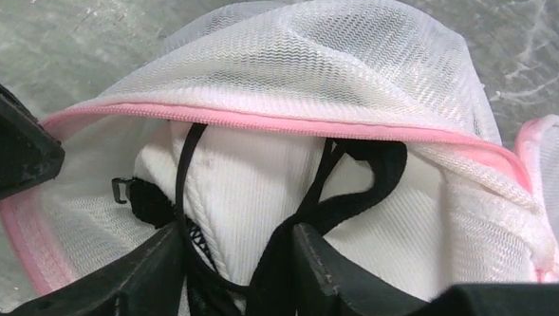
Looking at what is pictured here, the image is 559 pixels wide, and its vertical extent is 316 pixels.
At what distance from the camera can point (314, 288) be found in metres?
0.097

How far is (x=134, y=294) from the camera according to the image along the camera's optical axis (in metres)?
0.084

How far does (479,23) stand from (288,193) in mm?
211

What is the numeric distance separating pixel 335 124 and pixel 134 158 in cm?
8.0

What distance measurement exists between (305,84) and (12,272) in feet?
0.479

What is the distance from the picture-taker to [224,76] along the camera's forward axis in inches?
5.08

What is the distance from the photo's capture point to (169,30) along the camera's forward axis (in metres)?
0.210

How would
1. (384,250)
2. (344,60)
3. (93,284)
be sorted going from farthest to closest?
(384,250), (344,60), (93,284)

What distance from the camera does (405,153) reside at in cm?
14.5

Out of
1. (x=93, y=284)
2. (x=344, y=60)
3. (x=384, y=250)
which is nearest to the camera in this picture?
(x=93, y=284)

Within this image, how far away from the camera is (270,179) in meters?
0.144

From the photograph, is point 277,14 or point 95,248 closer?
point 277,14

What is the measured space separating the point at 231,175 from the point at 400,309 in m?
0.081

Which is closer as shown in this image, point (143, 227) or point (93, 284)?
point (93, 284)

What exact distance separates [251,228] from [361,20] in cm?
7.8

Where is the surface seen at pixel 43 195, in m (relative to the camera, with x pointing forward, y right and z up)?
(0.161, -0.096, -0.015)

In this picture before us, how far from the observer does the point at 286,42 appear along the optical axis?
0.126m

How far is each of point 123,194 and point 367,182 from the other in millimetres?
92

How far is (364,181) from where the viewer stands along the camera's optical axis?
149mm

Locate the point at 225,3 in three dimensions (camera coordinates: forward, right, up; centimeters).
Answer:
(22.4, -2.9, 8.3)

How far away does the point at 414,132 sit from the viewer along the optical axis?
0.131 m

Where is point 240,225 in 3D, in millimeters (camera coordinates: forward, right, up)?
(137, -13, -23)

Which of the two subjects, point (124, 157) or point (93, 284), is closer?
point (93, 284)
